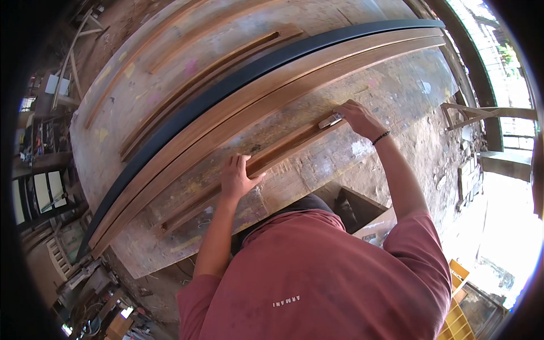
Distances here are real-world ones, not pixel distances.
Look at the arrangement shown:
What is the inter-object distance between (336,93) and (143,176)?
79.4 centimetres

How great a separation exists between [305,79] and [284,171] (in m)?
0.32

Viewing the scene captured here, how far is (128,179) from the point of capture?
516mm

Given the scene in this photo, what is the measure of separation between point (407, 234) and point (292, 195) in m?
0.41

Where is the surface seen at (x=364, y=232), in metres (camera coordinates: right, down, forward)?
(0.426, 0.285, 0.764)

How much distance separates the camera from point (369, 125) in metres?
0.42

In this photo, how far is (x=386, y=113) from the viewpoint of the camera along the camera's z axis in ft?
1.86

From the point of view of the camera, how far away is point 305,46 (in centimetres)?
49.4

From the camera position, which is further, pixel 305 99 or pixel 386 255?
pixel 305 99

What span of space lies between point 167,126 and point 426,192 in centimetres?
231.9

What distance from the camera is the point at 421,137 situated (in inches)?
53.47

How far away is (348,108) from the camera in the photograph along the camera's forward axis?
46.3cm

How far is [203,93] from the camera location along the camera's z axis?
20.21 inches

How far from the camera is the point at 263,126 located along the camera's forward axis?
564 mm

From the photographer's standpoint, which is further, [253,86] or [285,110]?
[285,110]

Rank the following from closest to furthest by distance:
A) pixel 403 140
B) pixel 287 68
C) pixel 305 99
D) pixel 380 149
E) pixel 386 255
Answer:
pixel 386 255
pixel 380 149
pixel 287 68
pixel 305 99
pixel 403 140

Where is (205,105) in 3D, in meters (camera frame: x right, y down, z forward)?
(-0.244, -0.231, 0.508)

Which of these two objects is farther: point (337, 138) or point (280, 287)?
point (337, 138)

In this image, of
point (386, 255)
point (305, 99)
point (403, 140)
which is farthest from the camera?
point (403, 140)

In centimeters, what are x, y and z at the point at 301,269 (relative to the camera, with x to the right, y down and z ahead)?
(3.5, 14.7, 24.4)

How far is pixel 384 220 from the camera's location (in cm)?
75.5

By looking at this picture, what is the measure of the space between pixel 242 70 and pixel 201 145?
0.29 meters

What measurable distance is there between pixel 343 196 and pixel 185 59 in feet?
4.89
